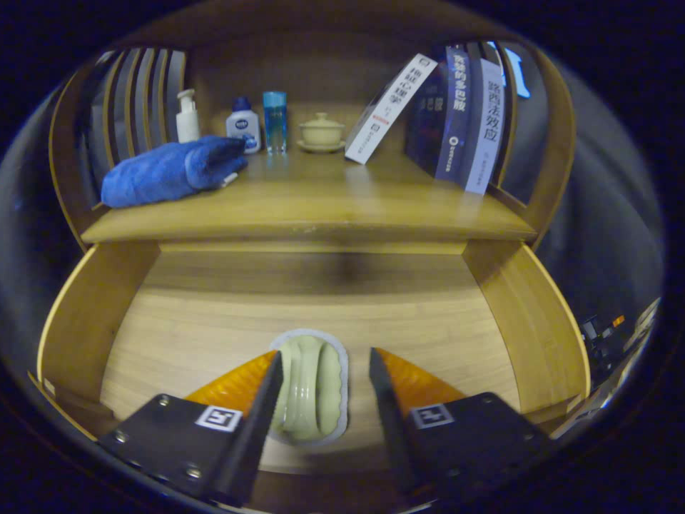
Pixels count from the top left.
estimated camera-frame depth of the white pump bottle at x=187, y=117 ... 26.4 centimetres
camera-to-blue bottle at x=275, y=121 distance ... 31.8 centimetres
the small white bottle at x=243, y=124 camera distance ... 32.0 centimetres
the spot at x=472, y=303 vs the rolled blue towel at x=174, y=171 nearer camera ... the rolled blue towel at x=174, y=171
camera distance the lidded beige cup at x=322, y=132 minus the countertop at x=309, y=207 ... 13.4 centimetres
